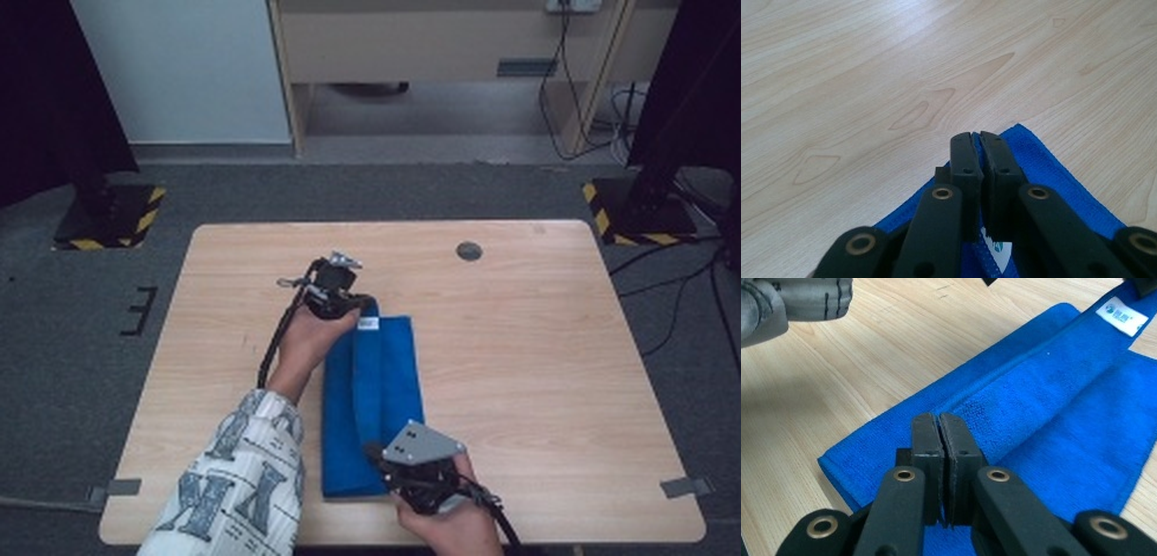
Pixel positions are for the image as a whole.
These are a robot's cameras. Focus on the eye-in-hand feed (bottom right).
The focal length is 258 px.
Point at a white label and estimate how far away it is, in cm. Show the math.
Position in the image: (1122, 315)
Edge pixels: (1114, 327), (1128, 306)
Apparent size = √((1128 − 1114)² + (327 − 306)²) = 25 px
Actual size ≈ 2.0 cm
Depth = focal length × actual size / apparent size = 258 × 2.0 / 25 = 20.6 cm
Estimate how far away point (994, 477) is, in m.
0.07
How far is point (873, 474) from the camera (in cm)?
17.0
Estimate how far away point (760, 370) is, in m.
0.25
